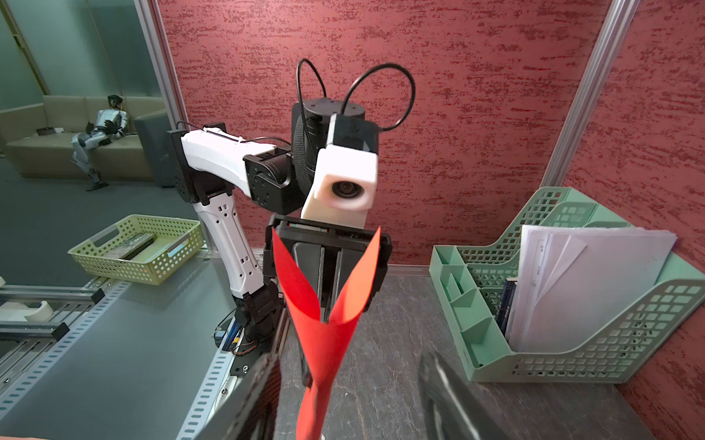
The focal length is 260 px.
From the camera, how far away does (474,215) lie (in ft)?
2.694

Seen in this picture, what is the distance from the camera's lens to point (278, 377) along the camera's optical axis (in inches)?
3.40

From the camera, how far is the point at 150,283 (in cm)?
73.4

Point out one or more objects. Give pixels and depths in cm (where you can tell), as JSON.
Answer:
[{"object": "green file organizer", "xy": [585, 354], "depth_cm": 51.4}, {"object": "paper", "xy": [324, 333]}]

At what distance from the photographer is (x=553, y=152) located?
0.722 m

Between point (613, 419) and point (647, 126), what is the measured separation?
1.731 ft

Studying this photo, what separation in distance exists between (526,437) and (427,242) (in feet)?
1.630

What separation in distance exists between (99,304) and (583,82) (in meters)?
1.324

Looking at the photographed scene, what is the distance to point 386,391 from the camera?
1.755 ft

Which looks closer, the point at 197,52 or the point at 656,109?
the point at 656,109

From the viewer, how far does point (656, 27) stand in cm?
51.1

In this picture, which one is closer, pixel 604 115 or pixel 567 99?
pixel 604 115

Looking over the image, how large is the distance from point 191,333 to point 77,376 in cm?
21.1

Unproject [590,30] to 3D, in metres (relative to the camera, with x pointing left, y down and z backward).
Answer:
(-0.527, -0.392, -0.593)

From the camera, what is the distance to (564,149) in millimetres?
694

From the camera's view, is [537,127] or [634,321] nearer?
[634,321]

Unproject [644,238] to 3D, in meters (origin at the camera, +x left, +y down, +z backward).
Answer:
(-0.509, 0.031, -0.470)

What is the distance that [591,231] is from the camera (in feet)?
1.561
